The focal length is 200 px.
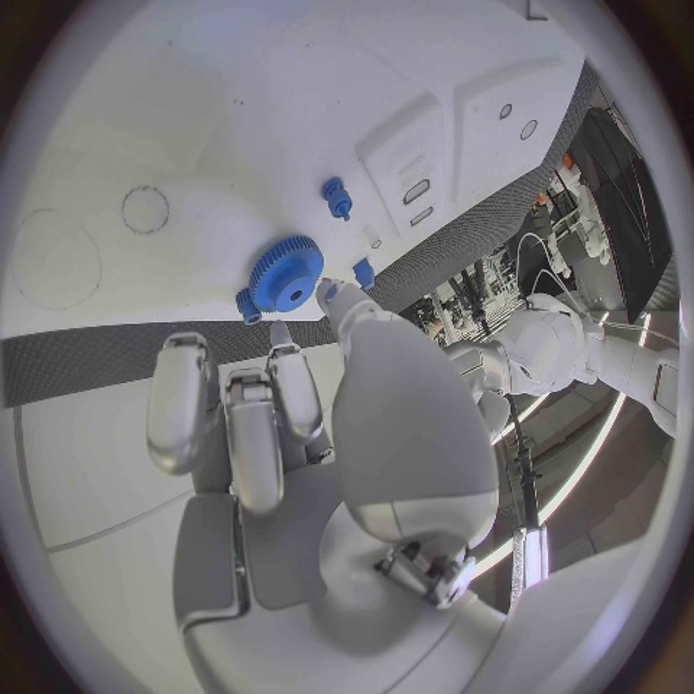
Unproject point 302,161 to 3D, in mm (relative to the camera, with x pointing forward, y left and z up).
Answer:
(83, 19, 78)

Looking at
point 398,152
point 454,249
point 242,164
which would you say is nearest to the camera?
point 242,164

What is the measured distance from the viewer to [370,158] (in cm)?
9.4

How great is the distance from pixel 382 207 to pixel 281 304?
4.08 inches

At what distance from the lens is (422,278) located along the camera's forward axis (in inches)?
15.73

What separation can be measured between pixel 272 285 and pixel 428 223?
0.569ft

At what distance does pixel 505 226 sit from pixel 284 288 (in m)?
0.496

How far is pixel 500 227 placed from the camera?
1.046 feet

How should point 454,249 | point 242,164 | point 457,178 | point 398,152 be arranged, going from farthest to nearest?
1. point 454,249
2. point 457,178
3. point 398,152
4. point 242,164

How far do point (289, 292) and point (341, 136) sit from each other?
96mm

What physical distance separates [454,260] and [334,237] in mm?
371

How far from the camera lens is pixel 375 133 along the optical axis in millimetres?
82

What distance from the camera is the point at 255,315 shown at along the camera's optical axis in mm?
155

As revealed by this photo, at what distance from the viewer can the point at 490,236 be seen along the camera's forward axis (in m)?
0.347

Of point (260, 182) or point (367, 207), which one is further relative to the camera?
point (367, 207)

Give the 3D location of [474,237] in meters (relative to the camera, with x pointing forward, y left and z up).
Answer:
(0.315, -0.272, 0.177)

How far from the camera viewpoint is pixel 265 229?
11.1 centimetres

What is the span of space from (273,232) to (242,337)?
183 millimetres

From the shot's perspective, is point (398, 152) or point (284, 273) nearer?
point (398, 152)

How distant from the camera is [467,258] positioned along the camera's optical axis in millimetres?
410

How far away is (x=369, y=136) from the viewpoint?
0.271ft

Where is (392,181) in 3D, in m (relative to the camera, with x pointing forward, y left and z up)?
(0.115, -0.037, 0.093)
